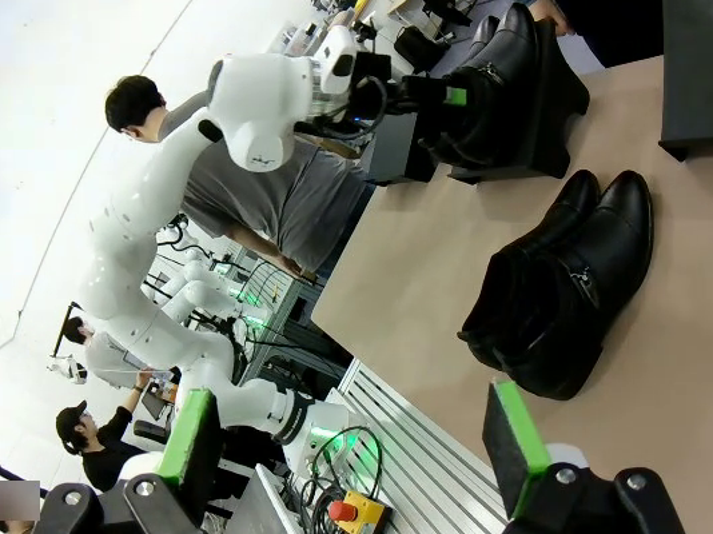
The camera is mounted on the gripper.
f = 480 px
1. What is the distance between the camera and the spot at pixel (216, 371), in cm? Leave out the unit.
97.1
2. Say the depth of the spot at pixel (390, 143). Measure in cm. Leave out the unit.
108.2
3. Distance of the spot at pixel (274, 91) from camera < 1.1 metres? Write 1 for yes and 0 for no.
1
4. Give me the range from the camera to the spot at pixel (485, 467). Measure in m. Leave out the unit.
0.695
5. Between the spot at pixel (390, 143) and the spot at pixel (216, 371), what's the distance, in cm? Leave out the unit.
63.5
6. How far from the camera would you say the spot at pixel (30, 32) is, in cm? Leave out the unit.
252.8
